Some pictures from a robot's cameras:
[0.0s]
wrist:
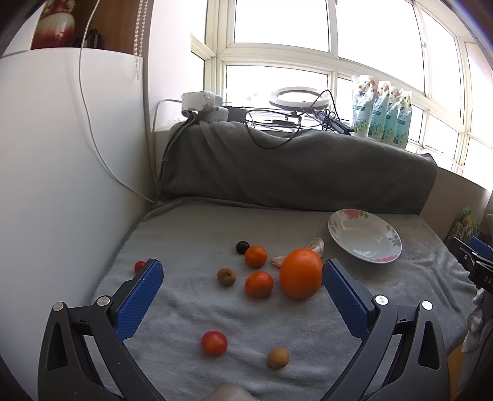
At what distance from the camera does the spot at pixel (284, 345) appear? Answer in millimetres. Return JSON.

{"estimate_mm": 182}

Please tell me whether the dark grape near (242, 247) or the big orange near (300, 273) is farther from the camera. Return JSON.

{"estimate": "dark grape"}

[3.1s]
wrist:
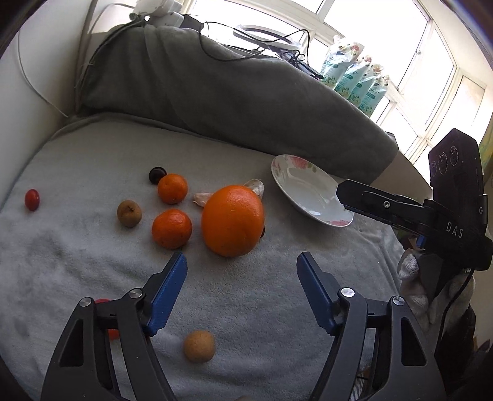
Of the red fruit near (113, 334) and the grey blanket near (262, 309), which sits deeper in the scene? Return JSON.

{"estimate": "grey blanket"}

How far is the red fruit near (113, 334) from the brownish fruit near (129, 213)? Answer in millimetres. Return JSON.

{"estimate_mm": 117}

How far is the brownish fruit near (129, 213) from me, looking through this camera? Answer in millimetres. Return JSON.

{"estimate_mm": 166}

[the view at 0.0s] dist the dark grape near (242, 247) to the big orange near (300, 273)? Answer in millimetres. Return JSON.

{"estimate_mm": 127}

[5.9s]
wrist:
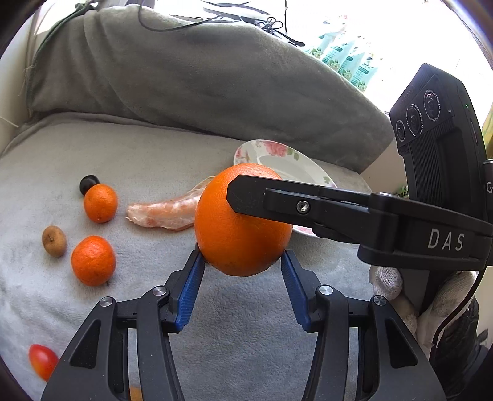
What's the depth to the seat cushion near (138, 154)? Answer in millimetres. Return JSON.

{"estimate_mm": 218}

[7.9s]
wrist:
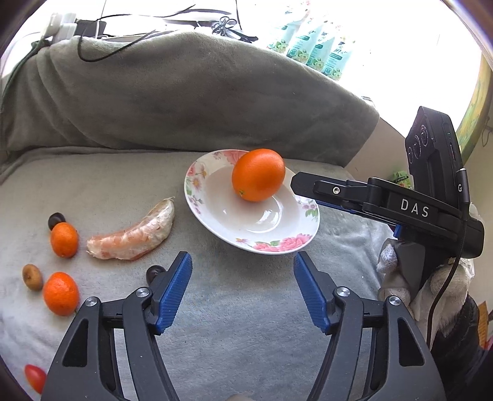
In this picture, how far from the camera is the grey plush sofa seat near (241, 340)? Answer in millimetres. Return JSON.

{"estimate_mm": 137}

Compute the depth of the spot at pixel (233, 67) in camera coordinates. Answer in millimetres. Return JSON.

{"estimate_mm": 211}

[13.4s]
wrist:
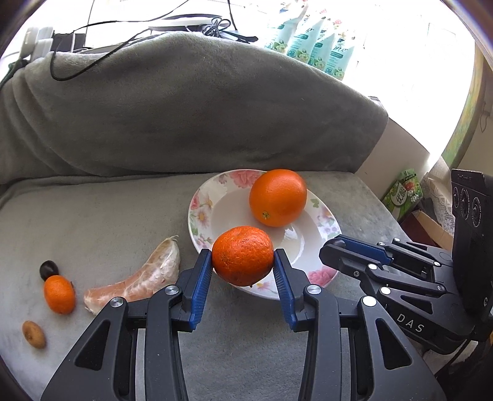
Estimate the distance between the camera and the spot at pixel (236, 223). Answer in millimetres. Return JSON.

{"estimate_mm": 218}

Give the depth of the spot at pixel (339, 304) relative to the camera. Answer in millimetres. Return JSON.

{"estimate_mm": 69}

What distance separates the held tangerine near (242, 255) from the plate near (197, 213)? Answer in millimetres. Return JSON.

{"estimate_mm": 98}

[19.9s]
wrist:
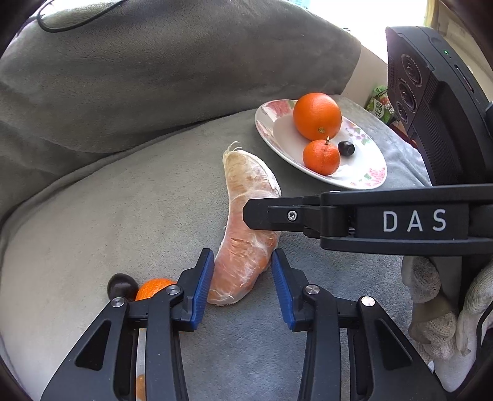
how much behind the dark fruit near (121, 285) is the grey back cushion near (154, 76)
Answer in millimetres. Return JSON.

{"estimate_mm": 40}

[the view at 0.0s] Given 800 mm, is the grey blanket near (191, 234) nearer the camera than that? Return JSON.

{"estimate": true}

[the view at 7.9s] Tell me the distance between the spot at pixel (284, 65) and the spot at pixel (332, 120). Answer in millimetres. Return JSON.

{"estimate_mm": 164}

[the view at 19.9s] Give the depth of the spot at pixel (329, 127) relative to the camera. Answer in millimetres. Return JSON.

{"estimate_mm": 194}

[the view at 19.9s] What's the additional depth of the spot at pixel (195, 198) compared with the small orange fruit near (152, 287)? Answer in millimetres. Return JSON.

{"estimate_mm": 69}

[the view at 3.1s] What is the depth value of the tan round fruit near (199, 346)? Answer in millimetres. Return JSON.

{"estimate_mm": 108}

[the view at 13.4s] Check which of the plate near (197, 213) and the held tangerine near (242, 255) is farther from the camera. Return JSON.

{"estimate": "plate"}

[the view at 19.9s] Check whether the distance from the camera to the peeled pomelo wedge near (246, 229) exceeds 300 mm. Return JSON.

{"estimate": false}

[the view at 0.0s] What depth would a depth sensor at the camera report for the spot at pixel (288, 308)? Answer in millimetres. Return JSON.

{"estimate_mm": 233}

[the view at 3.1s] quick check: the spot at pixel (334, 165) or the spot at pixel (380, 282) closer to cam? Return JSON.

{"estimate": "spot at pixel (380, 282)"}

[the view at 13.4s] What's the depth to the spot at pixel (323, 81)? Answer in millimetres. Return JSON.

{"estimate_mm": 226}

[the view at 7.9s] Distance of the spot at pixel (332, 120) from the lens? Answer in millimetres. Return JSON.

{"estimate_mm": 333}

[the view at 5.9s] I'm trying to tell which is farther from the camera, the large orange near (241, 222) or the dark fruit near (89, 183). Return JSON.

{"estimate": "dark fruit"}

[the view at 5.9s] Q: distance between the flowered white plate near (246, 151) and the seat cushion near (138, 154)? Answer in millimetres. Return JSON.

{"estimate_mm": 149}

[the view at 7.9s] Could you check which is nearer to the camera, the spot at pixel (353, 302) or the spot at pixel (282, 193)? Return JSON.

{"estimate": "spot at pixel (353, 302)"}

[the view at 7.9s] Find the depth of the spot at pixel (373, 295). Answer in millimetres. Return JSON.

{"estimate_mm": 201}

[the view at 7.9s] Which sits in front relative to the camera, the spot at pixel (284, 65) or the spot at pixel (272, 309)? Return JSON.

{"estimate": "spot at pixel (272, 309)"}

